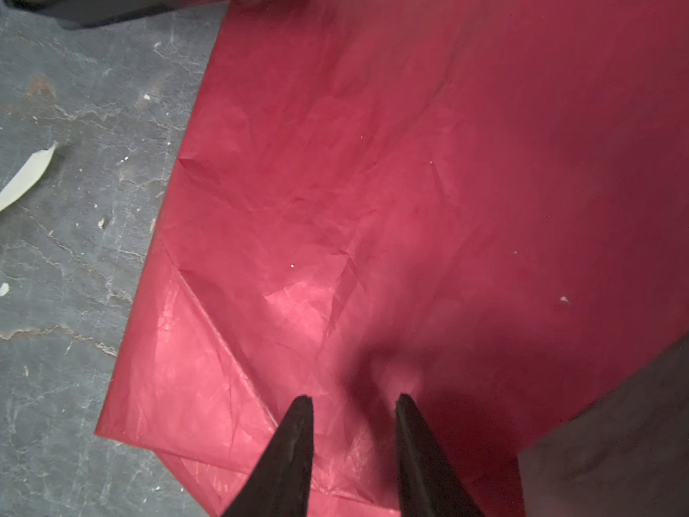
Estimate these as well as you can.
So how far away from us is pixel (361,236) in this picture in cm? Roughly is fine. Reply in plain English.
12 cm from the camera.
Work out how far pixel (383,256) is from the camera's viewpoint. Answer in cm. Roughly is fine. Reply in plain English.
Maybe 12 cm.
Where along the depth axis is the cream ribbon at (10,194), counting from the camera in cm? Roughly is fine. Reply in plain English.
I'd say 18 cm.
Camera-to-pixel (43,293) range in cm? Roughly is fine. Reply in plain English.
It's 17 cm away.
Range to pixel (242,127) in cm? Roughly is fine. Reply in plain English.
It's about 15 cm away.
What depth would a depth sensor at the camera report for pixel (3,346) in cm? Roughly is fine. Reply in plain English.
Looks like 18 cm.
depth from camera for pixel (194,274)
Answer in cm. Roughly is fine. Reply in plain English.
Maybe 14 cm.
